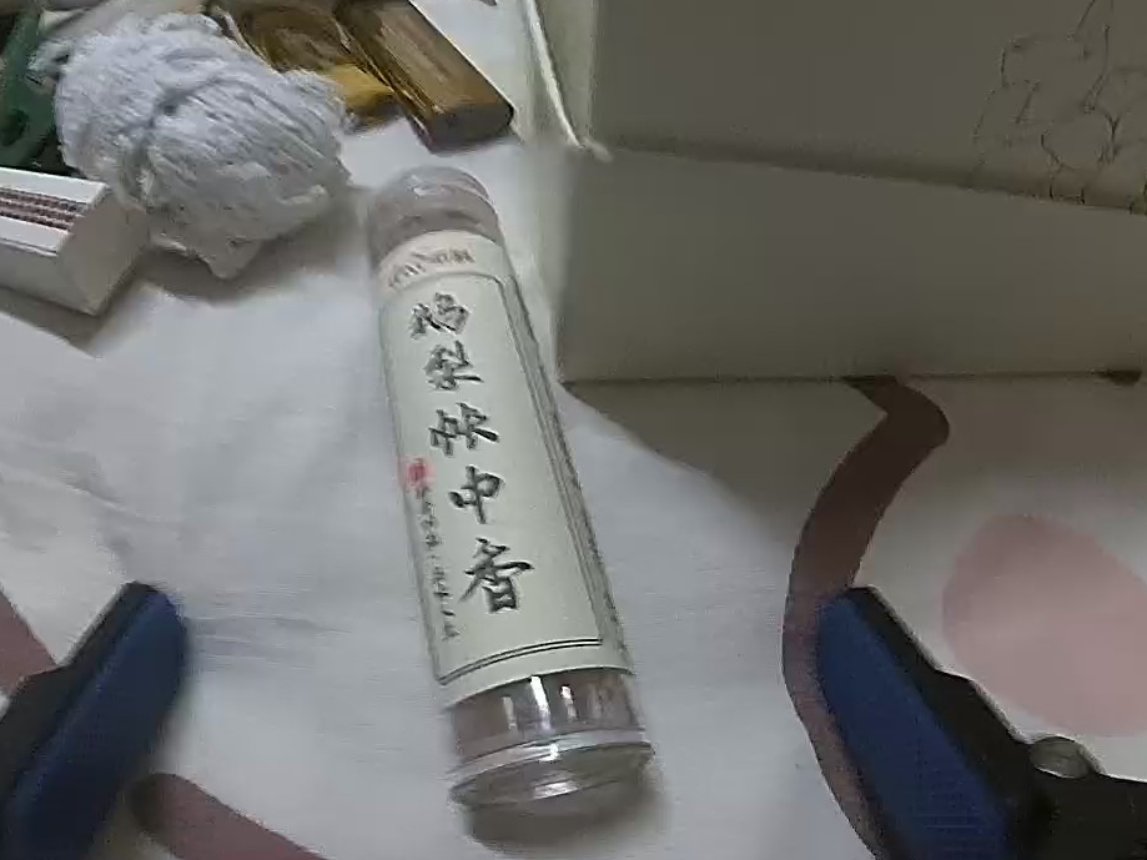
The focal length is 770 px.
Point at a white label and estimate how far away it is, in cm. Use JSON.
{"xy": [512, 583], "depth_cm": 8.4}
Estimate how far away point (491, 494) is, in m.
0.092
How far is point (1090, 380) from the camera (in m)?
0.134
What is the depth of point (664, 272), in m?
0.115
